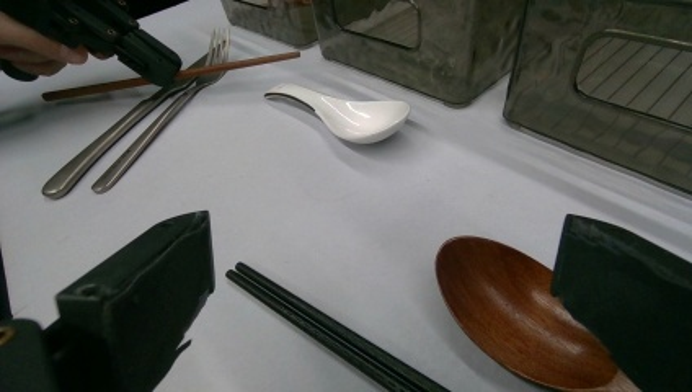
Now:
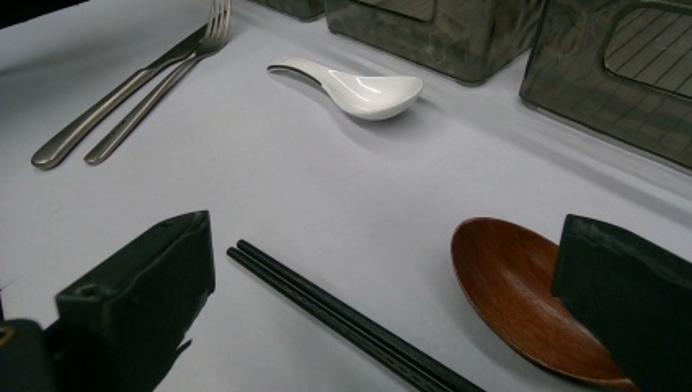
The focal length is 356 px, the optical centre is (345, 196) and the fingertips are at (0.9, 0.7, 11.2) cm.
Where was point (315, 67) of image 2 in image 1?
[309, 94]
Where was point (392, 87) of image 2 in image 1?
[381, 111]
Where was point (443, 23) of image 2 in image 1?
[428, 49]
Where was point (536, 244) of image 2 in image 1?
[517, 260]
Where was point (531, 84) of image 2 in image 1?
[513, 105]
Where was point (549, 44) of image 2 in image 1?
[526, 69]
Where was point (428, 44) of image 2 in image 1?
[416, 69]
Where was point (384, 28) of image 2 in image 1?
[373, 54]
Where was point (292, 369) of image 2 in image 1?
[287, 386]
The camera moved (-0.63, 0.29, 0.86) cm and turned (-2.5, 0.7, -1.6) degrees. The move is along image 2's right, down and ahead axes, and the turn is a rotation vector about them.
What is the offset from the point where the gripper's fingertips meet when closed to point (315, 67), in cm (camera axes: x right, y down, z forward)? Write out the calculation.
Match in image 1: (309, 94)
Lens distortion: small
With the camera's turn undone = (309, 94) rotated by (2.5, -0.7, 1.6) degrees = (307, 76)
Shift in y = 76 - 67 = 9 px, too small to triangulate
Depth by eye ≈ 23.4 cm
Right of the camera = (x - centre x) * depth / focal length = (315 - 345) * 23.4 / 356 = -2.0 cm
Down from the camera = (y - centre y) * depth / focal length = (67 - 196) * 23.4 / 356 = -8.5 cm
Offset = (right, down, depth) - fingertips = (-2.0, -8.5, 23.4) - (0.9, 0.7, 11.2) = (-2.9, -9.2, 12.2) cm
Between the fingers? no
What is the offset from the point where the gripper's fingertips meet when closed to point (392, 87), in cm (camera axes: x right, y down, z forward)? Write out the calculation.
Match in image 1: (381, 111)
Lens distortion: small
With the camera's turn undone = (381, 111) rotated by (2.5, -0.7, 1.6) degrees = (380, 96)
Shift in x = 380 - 392 = -12 px
Pixels from centre = 380 - 345 = 35 px
Depth = (focal length * move right - pixels from centre * move ahead) / shift = (356 * (-0.63) - 35 * 0.86) / (-12) = (-224.28 - 30.1) / (-12) = -254.38 / (-12) = 21.2 cm
Right of the camera = (x - centre x) * depth / focal length = (392 - 345) * 21.2 / 356 = 2.8 cm
Down from the camera = (y - centre y) * depth / focal length = (87 - 196) * 21.2 / 356 = -6.5 cm
Offset = (right, down, depth) - fingertips = (2.8, -6.5, 21.2) - (0.9, 0.7, 11.2) = (1.9, -7.2, 10.0) cm
Between the fingers? no
